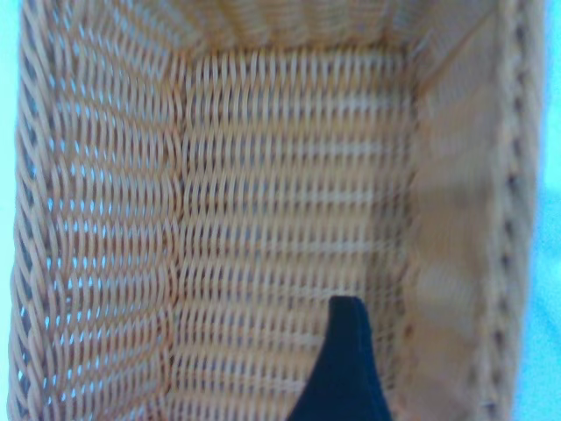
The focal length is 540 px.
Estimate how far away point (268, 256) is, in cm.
28.7
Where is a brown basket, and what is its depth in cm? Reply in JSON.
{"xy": [280, 219], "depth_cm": 28.7}
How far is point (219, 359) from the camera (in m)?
0.29
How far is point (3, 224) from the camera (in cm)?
33.2
